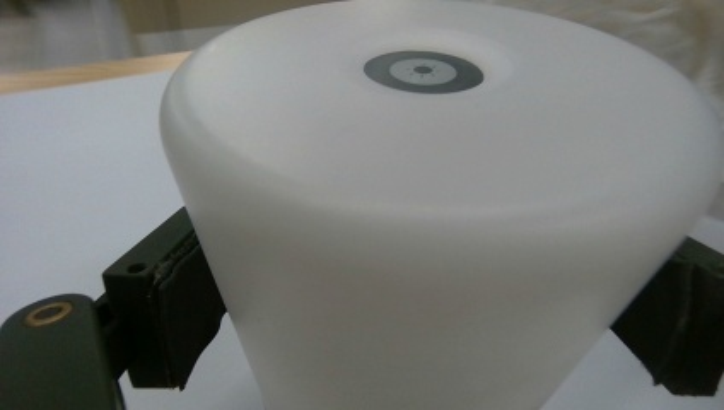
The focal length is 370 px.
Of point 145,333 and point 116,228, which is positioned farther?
point 116,228

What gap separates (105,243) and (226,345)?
0.089 meters

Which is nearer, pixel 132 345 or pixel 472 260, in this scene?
pixel 472 260

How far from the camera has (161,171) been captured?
0.747ft

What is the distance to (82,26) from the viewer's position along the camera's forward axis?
2.126 m

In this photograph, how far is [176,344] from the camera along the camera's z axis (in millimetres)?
74

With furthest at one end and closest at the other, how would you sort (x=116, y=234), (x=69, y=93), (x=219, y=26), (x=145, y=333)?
(x=219, y=26), (x=69, y=93), (x=116, y=234), (x=145, y=333)

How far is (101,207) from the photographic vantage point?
0.662 ft

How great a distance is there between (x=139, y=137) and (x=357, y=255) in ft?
0.855

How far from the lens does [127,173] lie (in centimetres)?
22.4

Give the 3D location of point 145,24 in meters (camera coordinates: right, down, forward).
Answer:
(-0.766, -0.642, 1.313)

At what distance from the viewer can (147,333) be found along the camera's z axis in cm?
7.0

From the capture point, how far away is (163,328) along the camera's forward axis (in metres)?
0.070

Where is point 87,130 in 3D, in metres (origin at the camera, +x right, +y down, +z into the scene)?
(-0.190, -0.051, 0.256)

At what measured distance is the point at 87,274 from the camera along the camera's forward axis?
0.556 feet

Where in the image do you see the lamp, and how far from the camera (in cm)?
(436,212), 4.8 cm

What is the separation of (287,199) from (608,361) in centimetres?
17.1

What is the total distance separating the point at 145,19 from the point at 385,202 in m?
1.605
